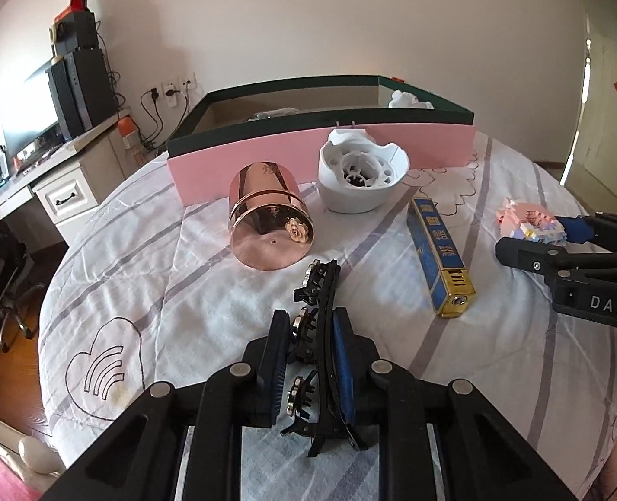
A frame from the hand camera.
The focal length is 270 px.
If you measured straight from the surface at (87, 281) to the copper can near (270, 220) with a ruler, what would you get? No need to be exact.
Approximately 148mm.
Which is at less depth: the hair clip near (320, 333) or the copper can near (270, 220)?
The hair clip.
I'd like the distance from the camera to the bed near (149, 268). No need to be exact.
Roughly 151mm from the viewpoint.
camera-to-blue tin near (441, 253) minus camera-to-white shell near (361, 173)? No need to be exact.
Something like -45mm.
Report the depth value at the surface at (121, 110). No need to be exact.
908mm, roughly.
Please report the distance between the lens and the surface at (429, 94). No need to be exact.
It's about 251mm away.
